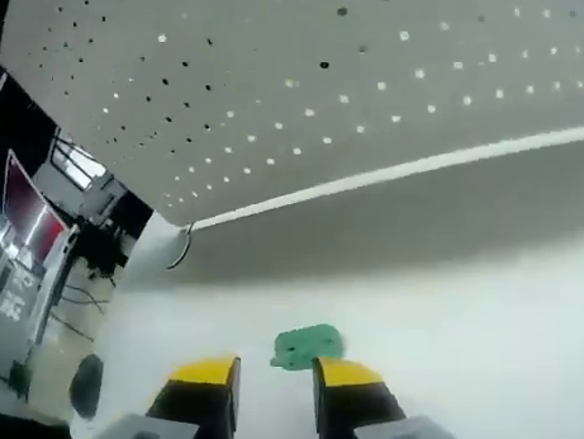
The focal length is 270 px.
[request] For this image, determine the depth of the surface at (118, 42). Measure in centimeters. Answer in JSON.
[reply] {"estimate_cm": 13.4}
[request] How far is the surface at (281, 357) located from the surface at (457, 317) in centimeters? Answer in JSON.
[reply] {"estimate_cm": 10.6}
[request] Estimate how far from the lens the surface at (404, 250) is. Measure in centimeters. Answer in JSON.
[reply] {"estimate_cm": 15.7}
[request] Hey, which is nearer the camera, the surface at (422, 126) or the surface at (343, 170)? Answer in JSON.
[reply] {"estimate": "surface at (422, 126)"}
